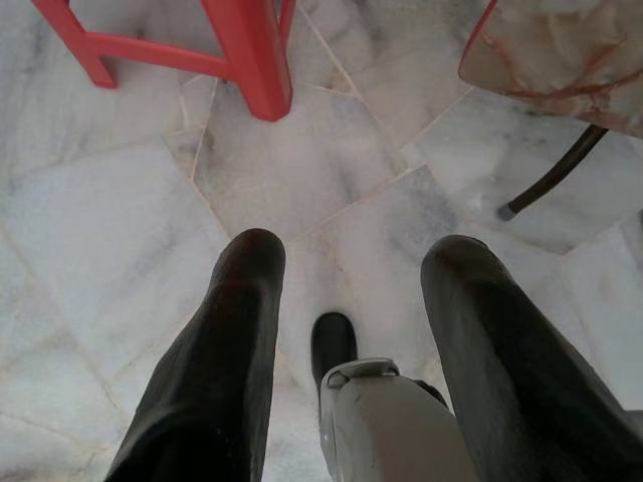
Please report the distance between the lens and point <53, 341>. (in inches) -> approximately 25.5 inches
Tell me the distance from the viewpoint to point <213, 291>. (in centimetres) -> approximately 7.8 centimetres
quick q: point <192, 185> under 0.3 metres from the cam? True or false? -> false
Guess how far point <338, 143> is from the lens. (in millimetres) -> approximately 680 millimetres
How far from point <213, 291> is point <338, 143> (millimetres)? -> approximately 628 millimetres
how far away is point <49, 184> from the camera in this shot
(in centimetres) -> approximately 66.9 centimetres
